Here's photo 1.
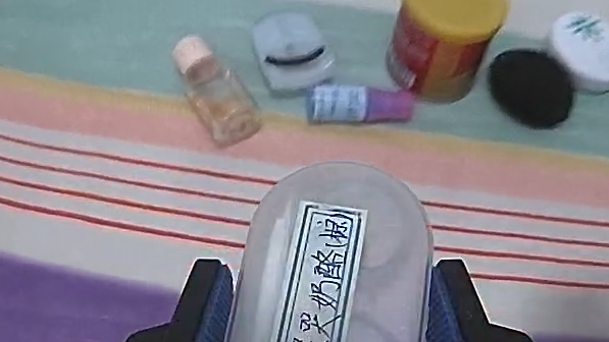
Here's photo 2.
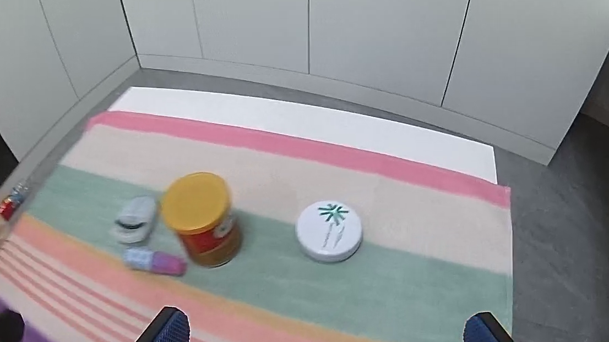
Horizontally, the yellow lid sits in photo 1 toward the right.
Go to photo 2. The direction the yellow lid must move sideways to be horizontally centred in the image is right.
